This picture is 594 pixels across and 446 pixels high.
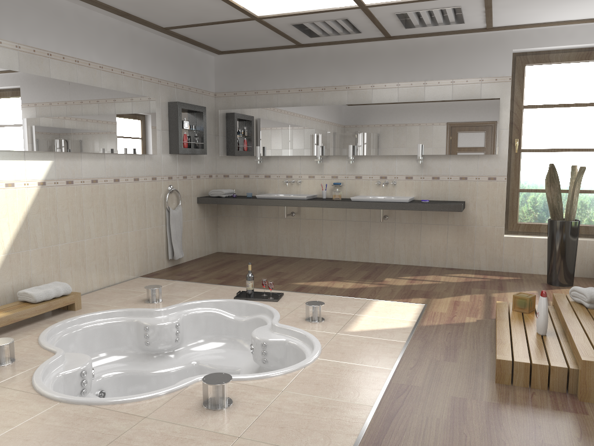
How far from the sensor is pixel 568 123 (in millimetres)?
5545

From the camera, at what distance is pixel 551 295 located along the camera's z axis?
15.5 feet

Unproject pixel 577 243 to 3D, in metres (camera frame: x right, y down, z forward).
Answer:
(2.74, 0.20, 5.03)

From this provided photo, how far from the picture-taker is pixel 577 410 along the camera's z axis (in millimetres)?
2518

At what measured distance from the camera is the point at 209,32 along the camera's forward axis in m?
5.54

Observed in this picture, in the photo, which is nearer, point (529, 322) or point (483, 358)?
point (483, 358)

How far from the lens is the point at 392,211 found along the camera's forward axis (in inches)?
242

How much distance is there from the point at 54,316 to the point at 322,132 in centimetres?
362

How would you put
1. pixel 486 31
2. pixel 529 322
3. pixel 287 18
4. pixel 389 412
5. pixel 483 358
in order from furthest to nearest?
1. pixel 486 31
2. pixel 287 18
3. pixel 529 322
4. pixel 483 358
5. pixel 389 412

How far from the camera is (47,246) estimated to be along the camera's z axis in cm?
436

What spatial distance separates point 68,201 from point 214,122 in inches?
107

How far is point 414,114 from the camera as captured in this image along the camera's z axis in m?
5.85

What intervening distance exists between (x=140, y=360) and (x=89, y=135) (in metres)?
2.06

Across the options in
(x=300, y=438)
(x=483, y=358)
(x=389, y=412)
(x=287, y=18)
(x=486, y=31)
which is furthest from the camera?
(x=486, y=31)

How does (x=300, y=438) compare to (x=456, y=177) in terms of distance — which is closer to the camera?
(x=300, y=438)

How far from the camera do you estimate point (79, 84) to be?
4.50 m

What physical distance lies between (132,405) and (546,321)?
2.45 m

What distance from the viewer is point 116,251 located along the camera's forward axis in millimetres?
5165

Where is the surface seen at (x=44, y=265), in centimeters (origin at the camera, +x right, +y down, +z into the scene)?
(-213, 35, 434)

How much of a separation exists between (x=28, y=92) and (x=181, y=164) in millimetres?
2274

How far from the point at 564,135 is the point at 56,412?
5.42m

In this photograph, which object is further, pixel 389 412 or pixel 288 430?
pixel 389 412

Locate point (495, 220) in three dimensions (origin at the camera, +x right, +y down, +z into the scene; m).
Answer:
(2.21, -0.02, 5.74)
